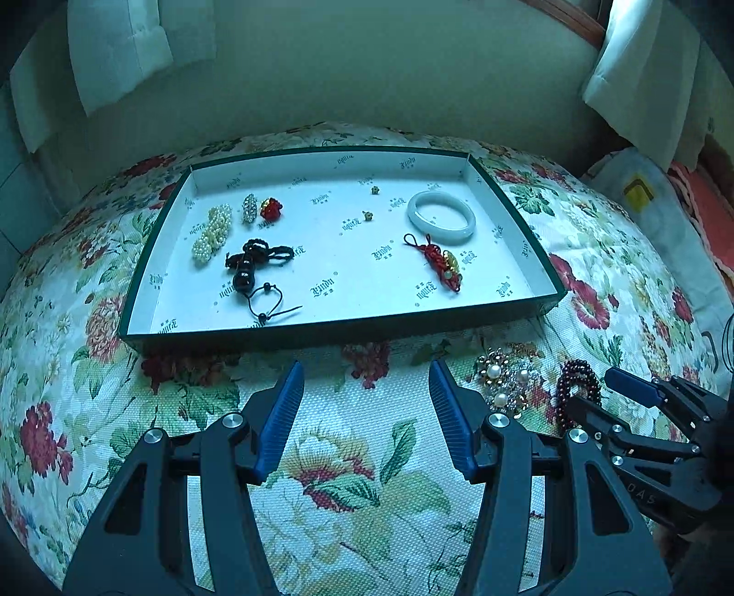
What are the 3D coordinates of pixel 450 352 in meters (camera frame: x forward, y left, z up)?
(0.188, -0.058, -0.039)

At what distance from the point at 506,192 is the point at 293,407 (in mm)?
356

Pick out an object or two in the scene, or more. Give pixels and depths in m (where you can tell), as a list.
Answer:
- brooch [503, 381]: 0.164 m
- black bead cord [250, 271]
- red knot charm [438, 262]: 0.219 m
- red bead [272, 210]: 0.239 m
- green-sided tray [340, 328]: 0.159 m
- white bangle [441, 217]

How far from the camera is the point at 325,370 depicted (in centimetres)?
17.4

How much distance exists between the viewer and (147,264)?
17.6 cm

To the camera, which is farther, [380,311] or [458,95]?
[458,95]

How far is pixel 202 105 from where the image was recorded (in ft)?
1.17

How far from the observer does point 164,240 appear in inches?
8.01

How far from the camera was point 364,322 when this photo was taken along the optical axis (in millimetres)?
157

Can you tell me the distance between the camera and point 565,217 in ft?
1.04

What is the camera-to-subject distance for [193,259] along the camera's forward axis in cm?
21.3

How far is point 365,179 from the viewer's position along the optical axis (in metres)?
0.30

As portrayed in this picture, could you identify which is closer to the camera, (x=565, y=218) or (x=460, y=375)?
(x=460, y=375)

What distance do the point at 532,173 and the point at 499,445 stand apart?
0.52 metres

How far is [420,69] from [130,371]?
0.60 m

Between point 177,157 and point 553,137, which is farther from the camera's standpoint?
point 553,137

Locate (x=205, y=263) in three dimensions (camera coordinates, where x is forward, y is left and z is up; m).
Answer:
(0.211, 0.137, 0.028)

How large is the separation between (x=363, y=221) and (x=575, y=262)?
0.25m
